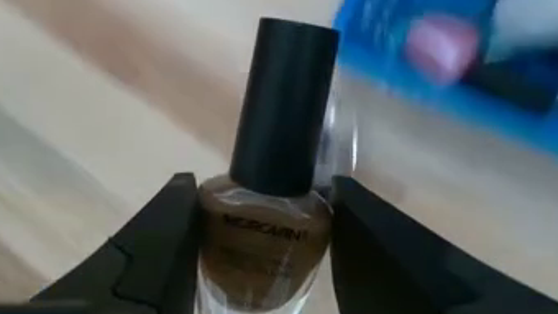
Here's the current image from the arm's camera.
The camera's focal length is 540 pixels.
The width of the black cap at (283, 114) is 1.5 centimetres.
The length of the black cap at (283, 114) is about 3.0 centimetres.
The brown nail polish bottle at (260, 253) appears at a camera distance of 9.2 centimetres.
